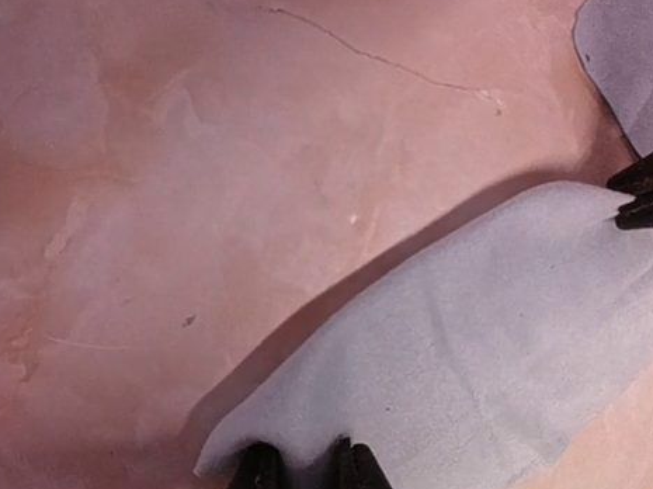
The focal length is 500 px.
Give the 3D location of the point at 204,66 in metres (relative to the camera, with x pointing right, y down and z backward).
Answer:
(-0.023, -0.034, -0.089)

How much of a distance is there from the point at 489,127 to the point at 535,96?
0.017m

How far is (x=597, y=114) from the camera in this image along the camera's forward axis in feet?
0.378

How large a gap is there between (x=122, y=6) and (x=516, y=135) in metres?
0.090

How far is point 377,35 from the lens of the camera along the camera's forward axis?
98 millimetres

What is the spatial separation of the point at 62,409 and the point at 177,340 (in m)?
0.029

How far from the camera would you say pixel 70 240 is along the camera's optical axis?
0.277 ft

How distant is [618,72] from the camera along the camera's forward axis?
4.61 inches

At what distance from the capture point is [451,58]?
0.103 m

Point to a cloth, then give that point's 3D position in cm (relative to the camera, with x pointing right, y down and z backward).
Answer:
(485, 359), at (3.6, 2.6, -10.8)

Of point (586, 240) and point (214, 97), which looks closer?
point (214, 97)

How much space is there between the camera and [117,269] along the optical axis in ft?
0.286

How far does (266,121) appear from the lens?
93 mm

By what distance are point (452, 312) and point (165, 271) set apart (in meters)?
0.060

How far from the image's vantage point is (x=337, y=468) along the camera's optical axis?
8.4 centimetres

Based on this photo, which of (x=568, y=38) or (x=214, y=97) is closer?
(x=214, y=97)

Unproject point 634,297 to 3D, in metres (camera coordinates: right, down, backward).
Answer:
(0.087, 0.016, -0.122)
